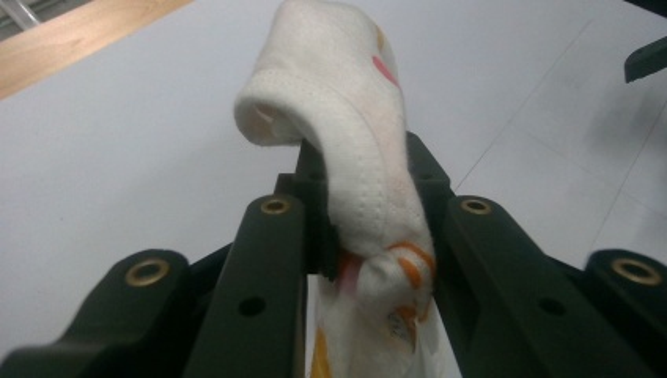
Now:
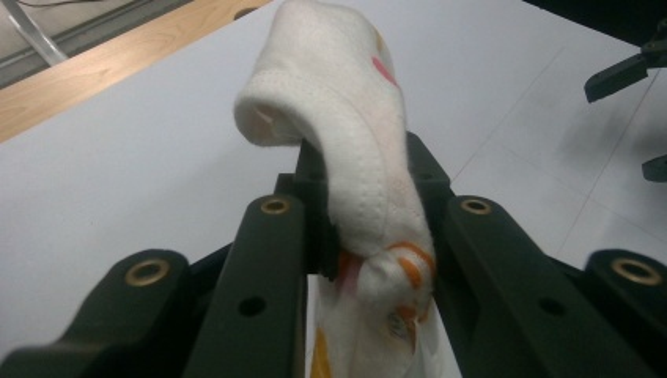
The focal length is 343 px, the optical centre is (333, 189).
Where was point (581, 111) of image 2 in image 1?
[611, 91]
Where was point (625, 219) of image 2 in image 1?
[661, 215]
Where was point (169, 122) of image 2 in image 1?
[150, 100]
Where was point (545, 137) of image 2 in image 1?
[571, 122]
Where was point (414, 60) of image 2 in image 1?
[426, 33]
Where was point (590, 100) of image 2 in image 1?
[629, 79]
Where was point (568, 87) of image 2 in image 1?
[597, 65]
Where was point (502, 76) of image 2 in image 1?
[523, 52]
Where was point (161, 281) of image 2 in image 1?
on the gripper
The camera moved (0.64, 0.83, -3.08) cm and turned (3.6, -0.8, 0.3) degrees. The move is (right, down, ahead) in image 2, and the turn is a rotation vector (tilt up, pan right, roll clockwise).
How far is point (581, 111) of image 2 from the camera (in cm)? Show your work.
Match in image 1: (611, 91)
Lens distortion: small
With the camera's turn undone = (611, 91) rotated by (-3.6, 0.8, -0.3) degrees = (614, 112)
Disparity in x = 614 - 581 = 33 px
Pixels from centre = 614 - 333 = 281 px
Depth = (focal length * move right - pixels from centre * move ahead) / disparity = (343 * 0.64 - 281 * (-3.08)) / 33 = (219.52 - (-865.48)) / 33 = 1085 / 33 = 32.9 cm
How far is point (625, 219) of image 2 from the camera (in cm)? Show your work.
Match in image 1: (661, 215)
Lens distortion: small
With the camera's turn undone = (661, 215) rotated by (-3.6, 0.8, -0.3) degrees = (673, 236)
Disparity in x = 673 - 625 = 48 px
Pixels from centre = 673 - 333 = 340 px
Depth = (focal length * move right - pixels from centre * move ahead) / disparity = (343 * 0.64 - 340 * (-3.08)) / 48 = (219.52 - (-1047.2)) / 48 = 1266.72 / 48 = 26.4 cm
